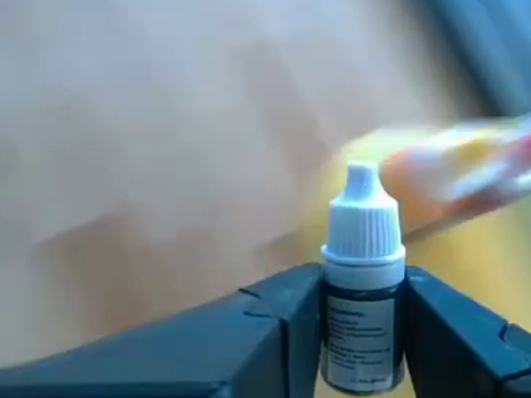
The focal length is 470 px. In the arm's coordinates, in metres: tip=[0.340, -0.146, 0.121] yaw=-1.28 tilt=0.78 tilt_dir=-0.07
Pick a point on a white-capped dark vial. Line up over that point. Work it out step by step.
White-capped dark vial: at (363, 305)
Spot straight below the gripper: (367, 282)
Offset right in the picture: about -0.007 m
Offset up in the picture: about -0.007 m
Picture right, in the arm's axes = (cos(yaw), sin(yaw)) = (cos(-1.28), sin(-1.28)) = (0.287, -0.958)
Picture up, in the arm's axes = (-sin(yaw), cos(yaw)) = (0.958, 0.287)
Move = offset right * picture right + offset up * picture up = -0.007 * (0.287, -0.958) + (-0.007) * (0.958, 0.287) = (-0.009, 0.005) m
New position = tip + move = (0.340, -0.146) + (-0.009, 0.005) = (0.331, -0.141) m
Length of the move = sqrt((-0.009)^2 + 0.005^2) = 0.010 m
Already lined up (within 0.02 m)? 0.010 < 0.02, so yes
